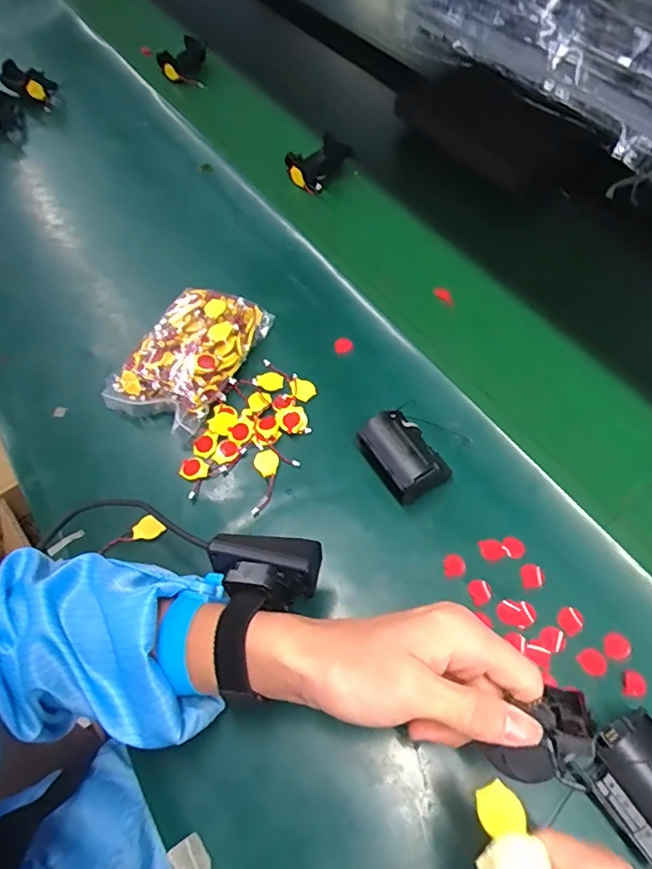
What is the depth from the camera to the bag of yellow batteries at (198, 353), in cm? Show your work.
Edges: (233, 295), (144, 416)
Physical span parallel to the image plane ≈ 14.0 cm
Span in pixels = √((233 - 144)² + (416 - 295)²) = 150 px
Focal length ≈ 540 px
Depth = focal length × physical span / span in pixels = 540 × 14.0 / 150 = 50.4 cm
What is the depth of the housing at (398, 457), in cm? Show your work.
Edges: (373, 416), (430, 491)
Physical span parallel to the image plane ≈ 7.5 cm
Span in pixels = √((430 - 373)² + (491 - 416)²) = 94 px
Depth = focal length × physical span / span in pixels = 540 × 7.5 / 94 = 43.1 cm
